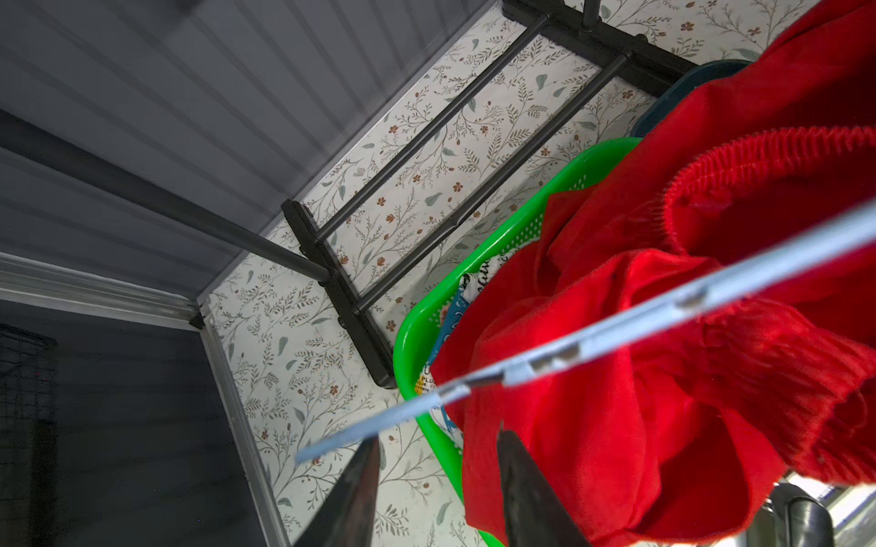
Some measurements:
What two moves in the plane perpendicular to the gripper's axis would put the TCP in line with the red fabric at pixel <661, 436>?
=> It's 12.5 cm right and 6.6 cm down.
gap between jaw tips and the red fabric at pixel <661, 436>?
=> 15.1 cm away.
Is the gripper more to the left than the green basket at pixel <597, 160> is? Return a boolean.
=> True
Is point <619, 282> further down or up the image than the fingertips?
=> In the image, point <619, 282> appears further up.
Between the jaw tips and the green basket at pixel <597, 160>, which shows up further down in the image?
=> In the image, the jaw tips appear further down.
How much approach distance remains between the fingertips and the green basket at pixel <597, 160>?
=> 30.0 cm ahead.
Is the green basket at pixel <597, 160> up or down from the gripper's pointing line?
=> You'd move up.
